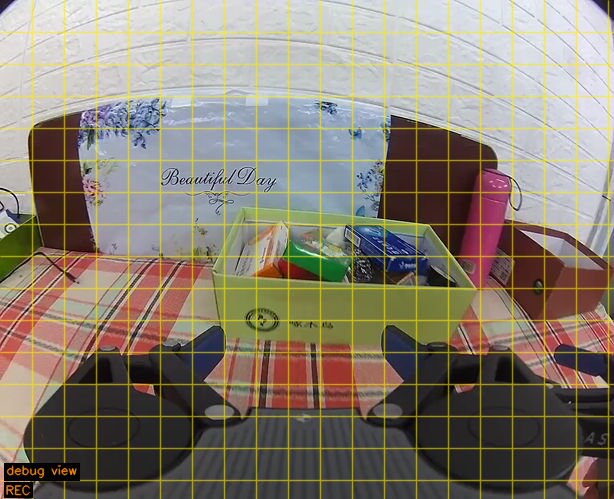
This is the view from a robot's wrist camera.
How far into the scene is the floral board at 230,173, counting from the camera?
about 387 mm
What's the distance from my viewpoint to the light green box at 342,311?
about 283 mm
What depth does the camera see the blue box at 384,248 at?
about 315 mm
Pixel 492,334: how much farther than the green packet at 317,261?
about 61 mm
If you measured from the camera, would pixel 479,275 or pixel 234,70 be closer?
pixel 234,70
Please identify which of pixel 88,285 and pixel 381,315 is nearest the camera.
pixel 381,315
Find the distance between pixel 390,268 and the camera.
about 298 mm
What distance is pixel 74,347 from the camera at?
about 243 mm
